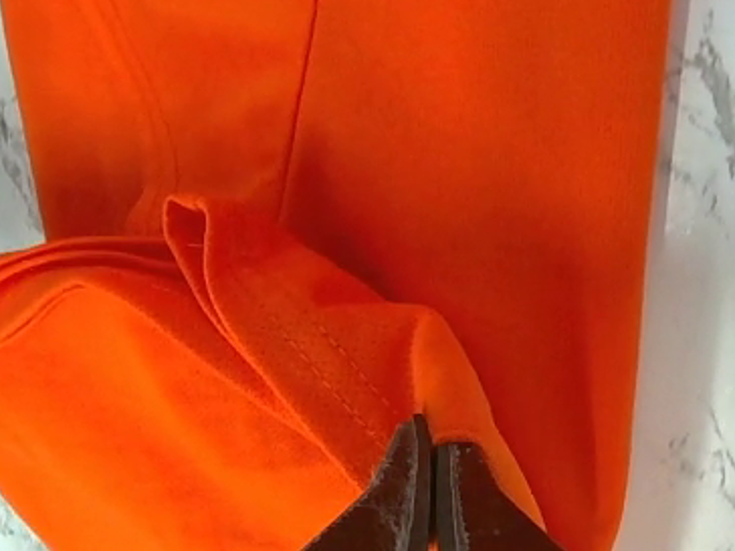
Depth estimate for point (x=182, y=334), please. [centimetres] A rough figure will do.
Roughly 19 cm
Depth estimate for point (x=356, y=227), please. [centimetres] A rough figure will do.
Roughly 20 cm
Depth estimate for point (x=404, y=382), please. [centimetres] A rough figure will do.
Roughly 16 cm
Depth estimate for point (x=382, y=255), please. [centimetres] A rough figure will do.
Roughly 20 cm
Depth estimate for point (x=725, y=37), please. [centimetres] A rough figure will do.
Roughly 15 cm
